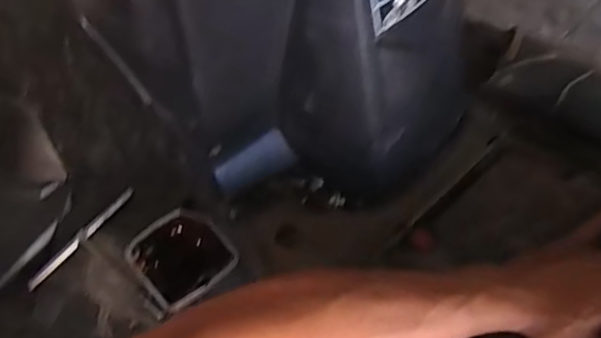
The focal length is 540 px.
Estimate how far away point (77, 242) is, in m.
0.772
